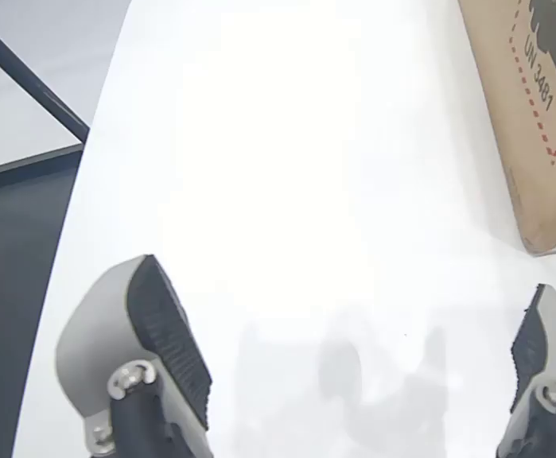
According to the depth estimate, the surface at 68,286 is 30.7cm from the camera.
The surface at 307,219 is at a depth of 27.5cm.
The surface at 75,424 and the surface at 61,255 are 13.1cm apart.
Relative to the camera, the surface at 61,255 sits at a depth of 32.2cm.
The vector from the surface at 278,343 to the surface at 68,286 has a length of 17.4cm.
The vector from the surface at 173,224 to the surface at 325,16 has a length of 24.0cm.
